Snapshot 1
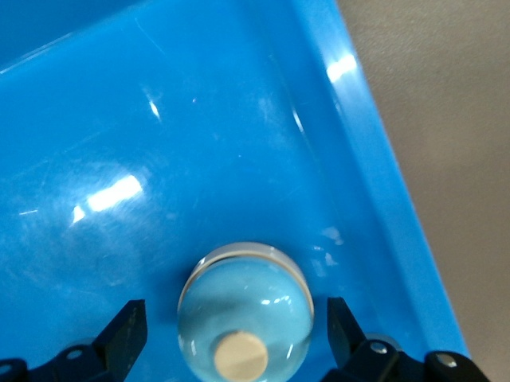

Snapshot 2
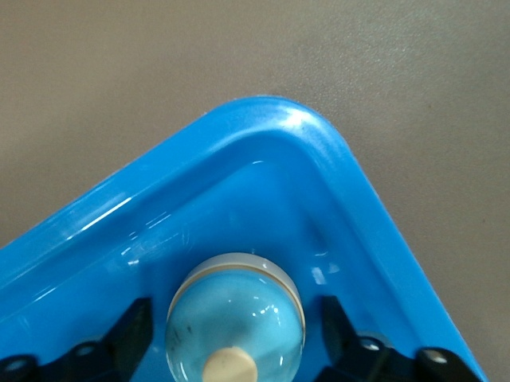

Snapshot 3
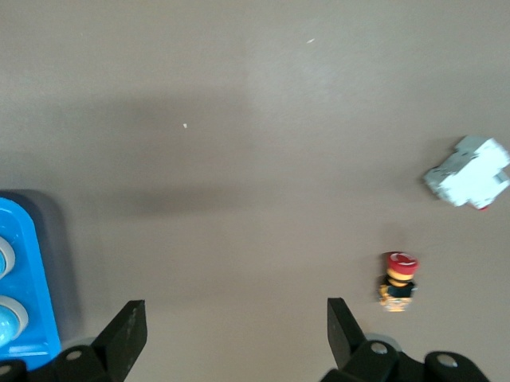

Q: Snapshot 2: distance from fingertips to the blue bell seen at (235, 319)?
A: About 1.9 inches
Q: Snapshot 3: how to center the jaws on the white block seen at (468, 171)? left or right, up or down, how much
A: 10.3 inches to the right and 2.4 inches up
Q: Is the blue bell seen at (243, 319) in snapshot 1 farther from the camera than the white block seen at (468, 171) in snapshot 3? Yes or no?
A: No
